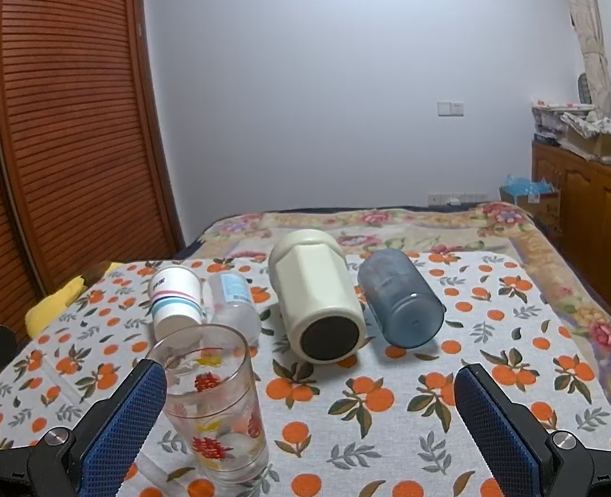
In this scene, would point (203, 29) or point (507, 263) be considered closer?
point (507, 263)

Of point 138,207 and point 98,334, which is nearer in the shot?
point 98,334

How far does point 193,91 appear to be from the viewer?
2164 mm

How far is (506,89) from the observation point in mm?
1843

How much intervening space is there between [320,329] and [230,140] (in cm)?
220.7

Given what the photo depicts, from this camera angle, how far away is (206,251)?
49.84 inches

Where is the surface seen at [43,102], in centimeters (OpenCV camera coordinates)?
(-77.3, -44.0, 75.0)

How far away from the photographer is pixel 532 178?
6.610ft

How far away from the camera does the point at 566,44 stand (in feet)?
5.224

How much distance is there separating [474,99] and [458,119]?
0.589 feet

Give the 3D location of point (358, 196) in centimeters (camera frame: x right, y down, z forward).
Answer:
(35.1, -34.8, 231.2)

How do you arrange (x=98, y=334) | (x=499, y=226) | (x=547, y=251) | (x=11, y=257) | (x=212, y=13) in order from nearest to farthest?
1. (x=98, y=334)
2. (x=11, y=257)
3. (x=547, y=251)
4. (x=499, y=226)
5. (x=212, y=13)

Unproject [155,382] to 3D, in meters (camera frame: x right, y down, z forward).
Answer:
(-0.049, 0.043, 0.101)

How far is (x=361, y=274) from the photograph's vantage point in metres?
0.379

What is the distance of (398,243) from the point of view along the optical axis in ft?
3.917

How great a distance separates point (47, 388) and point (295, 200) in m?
2.157

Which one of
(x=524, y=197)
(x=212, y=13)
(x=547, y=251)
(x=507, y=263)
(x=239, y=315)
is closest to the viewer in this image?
(x=239, y=315)

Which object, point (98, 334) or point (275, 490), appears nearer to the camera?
point (275, 490)

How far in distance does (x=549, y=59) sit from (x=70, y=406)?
276.5 centimetres

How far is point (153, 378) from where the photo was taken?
9.9 centimetres

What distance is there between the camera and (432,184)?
2.197 metres

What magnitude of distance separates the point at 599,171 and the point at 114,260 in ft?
6.928

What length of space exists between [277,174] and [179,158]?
29.63 inches
